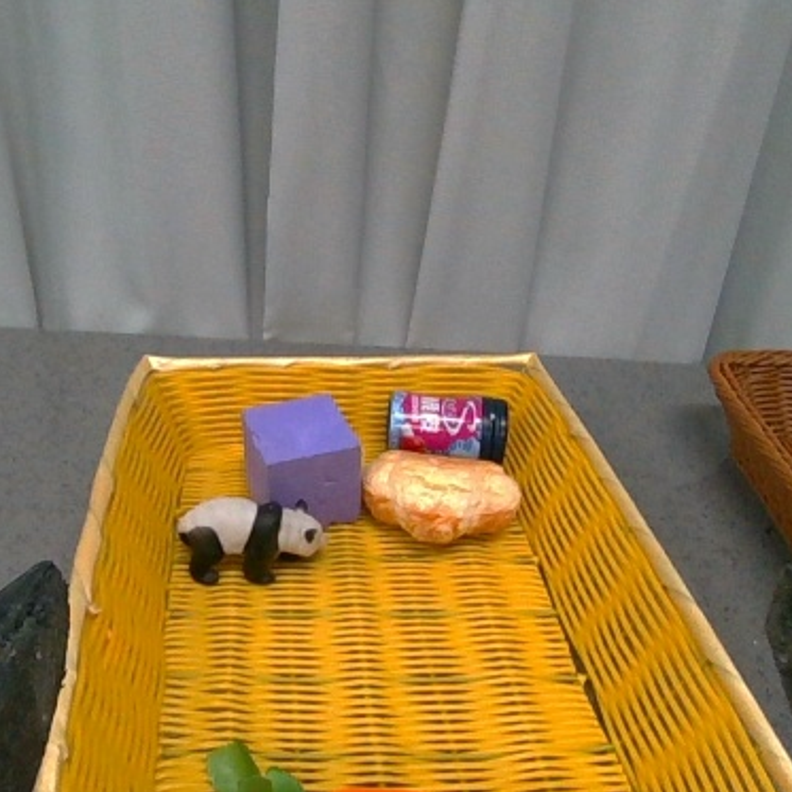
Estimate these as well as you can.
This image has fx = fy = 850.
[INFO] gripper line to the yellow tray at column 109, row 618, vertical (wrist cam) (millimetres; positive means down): 201
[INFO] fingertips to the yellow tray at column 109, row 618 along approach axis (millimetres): 218
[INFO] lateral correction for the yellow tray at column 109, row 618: left
